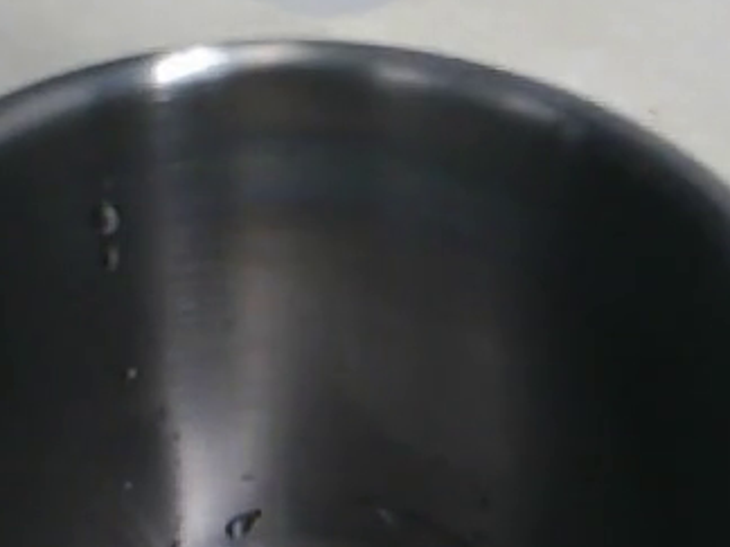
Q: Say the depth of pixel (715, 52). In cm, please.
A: The camera sees pixel (715, 52) at a depth of 27.8 cm.
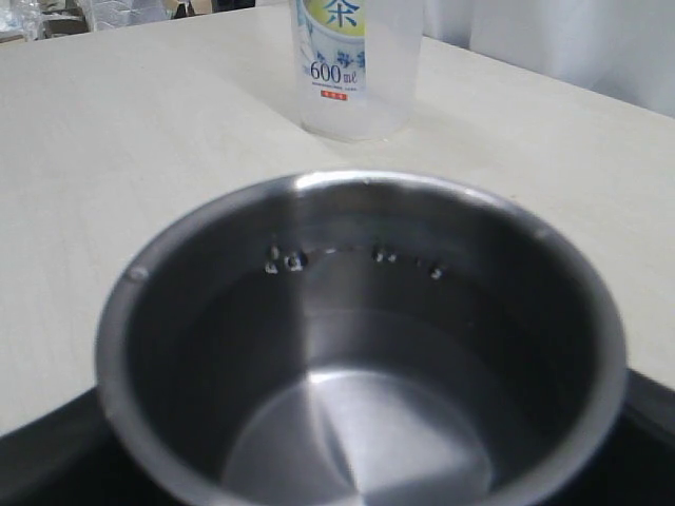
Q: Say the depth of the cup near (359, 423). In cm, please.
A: The camera sees the cup near (359, 423) at a depth of 11.7 cm.
